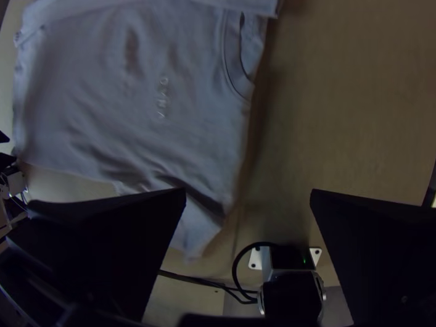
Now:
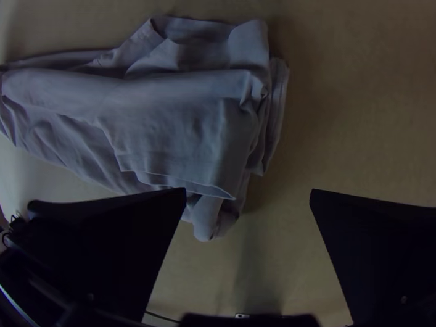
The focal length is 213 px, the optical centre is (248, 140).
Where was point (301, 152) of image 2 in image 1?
[307, 12]
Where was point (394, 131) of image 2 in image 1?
[380, 10]
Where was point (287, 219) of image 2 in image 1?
[304, 75]
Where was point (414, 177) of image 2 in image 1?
[412, 56]
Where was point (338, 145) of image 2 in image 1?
[336, 11]
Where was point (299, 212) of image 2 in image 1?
[315, 68]
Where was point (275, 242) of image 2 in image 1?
[296, 105]
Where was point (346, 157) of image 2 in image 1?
[345, 21]
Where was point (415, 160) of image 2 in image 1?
[407, 39]
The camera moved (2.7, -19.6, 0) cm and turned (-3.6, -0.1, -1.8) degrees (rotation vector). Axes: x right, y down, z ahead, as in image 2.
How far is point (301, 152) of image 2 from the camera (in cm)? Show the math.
In image 1: (307, 12)
Lens distortion: too large to triangulate
Estimated depth ≈ 22.8 cm
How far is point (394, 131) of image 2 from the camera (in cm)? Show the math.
In image 1: (380, 10)
Lens distortion: too large to triangulate
Estimated depth ≈ 21.9 cm
